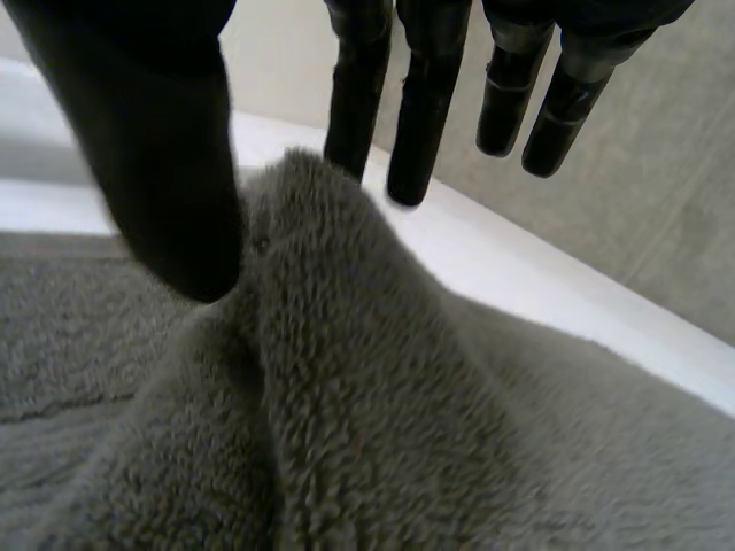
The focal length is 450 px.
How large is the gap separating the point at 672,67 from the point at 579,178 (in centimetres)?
16.0

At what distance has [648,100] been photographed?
1.823 ft

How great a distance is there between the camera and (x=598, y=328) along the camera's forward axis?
1.292 ft

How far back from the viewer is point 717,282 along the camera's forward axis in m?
0.516

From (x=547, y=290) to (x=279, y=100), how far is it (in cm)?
55.6

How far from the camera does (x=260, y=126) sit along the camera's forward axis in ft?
2.236

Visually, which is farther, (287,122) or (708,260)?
(287,122)

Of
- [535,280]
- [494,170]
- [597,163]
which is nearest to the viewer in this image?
[535,280]

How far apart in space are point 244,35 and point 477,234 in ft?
1.524

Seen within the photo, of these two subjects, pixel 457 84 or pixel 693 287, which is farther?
pixel 457 84

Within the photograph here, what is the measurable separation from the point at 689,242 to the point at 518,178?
0.781 feet

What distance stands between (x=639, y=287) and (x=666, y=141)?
18.1cm

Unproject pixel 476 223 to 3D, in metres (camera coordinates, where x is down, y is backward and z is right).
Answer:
(-0.064, -0.595, 0.148)

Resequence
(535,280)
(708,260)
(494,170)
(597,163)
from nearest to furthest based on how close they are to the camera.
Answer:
(535,280) → (708,260) → (597,163) → (494,170)

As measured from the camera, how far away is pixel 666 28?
0.538 meters

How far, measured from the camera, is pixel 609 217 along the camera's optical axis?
59.4 centimetres

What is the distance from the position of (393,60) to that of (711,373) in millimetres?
701

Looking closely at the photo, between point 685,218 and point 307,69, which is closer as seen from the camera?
point 685,218

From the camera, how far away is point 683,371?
1.230ft

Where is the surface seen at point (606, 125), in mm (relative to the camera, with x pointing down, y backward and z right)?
(-192, -590, 320)

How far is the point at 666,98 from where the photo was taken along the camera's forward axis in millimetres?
542

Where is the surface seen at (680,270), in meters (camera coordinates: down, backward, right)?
(-0.002, -0.540, 0.382)

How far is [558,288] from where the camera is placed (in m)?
0.461
